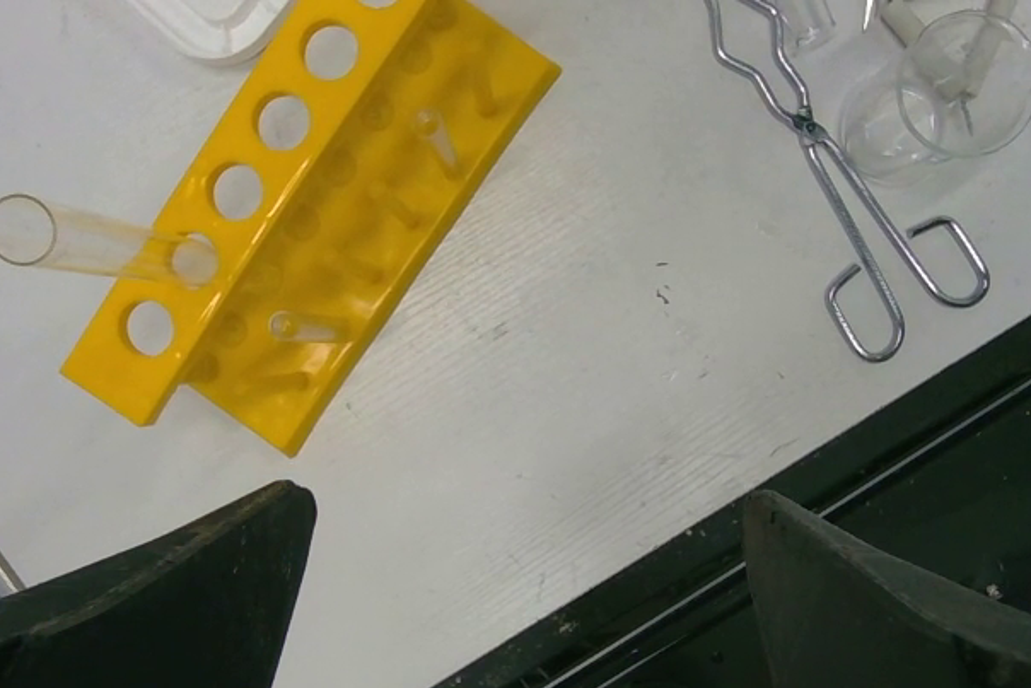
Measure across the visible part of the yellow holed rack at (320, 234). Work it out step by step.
Actual size: about 11.4 cm
Opposite edges: (203, 146), (408, 287)
Size in pixels = sqrt((408 - 203)^2 + (287 - 146)^2) = 249 px
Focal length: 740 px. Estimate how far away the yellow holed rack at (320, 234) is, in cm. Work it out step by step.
Distance = focal length * actual size / size in pixels = 740 * 11.4 / 249 = 33.9 cm
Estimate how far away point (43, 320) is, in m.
0.376
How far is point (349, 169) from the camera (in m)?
0.349
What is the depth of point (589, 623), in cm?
39.8
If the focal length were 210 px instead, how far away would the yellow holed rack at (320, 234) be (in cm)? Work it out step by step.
Distance = focal length * actual size / size in pixels = 210 * 11.4 / 249 = 9.6 cm
